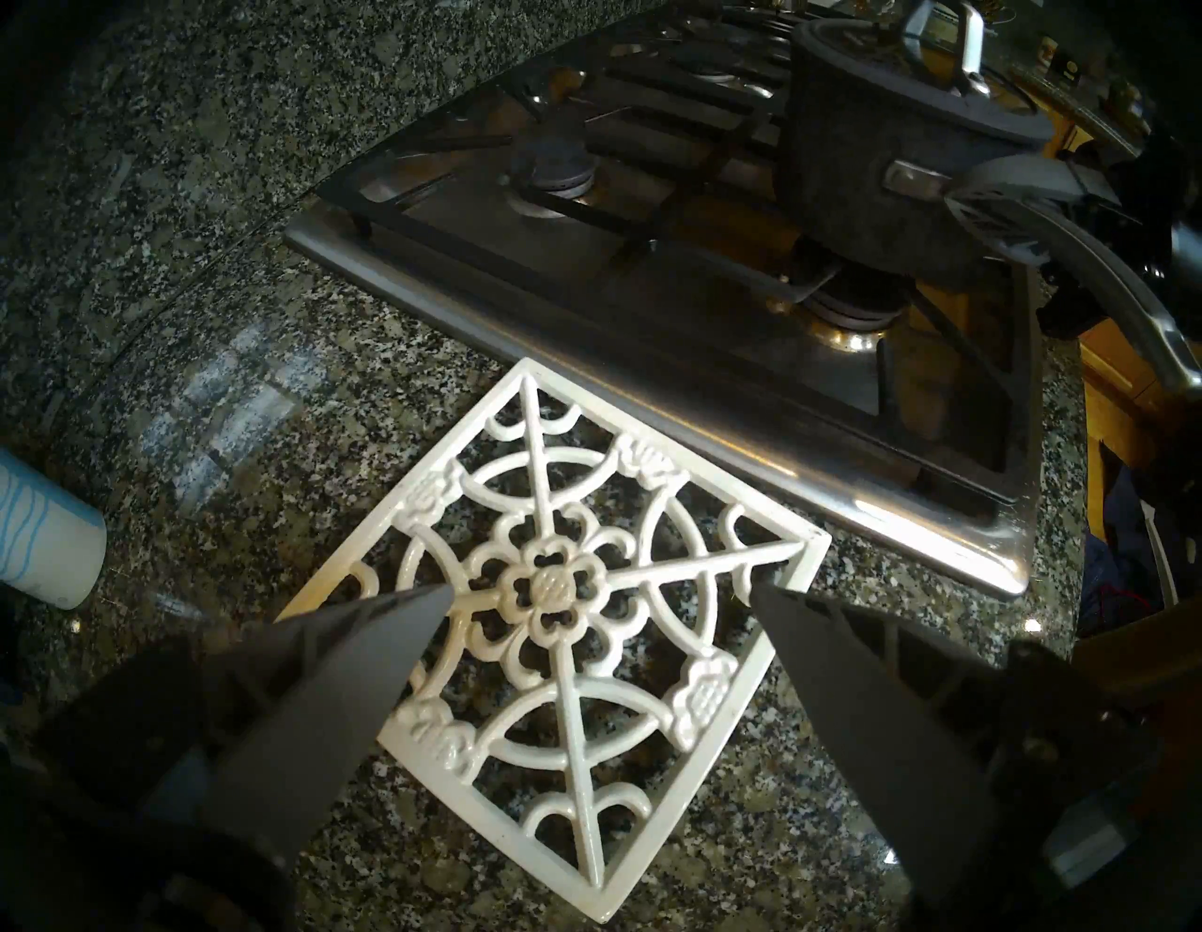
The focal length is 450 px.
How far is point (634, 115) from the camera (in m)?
0.343
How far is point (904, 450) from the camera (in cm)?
19.4
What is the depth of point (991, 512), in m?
0.203
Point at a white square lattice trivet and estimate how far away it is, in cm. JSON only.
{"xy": [444, 752], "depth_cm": 15.5}
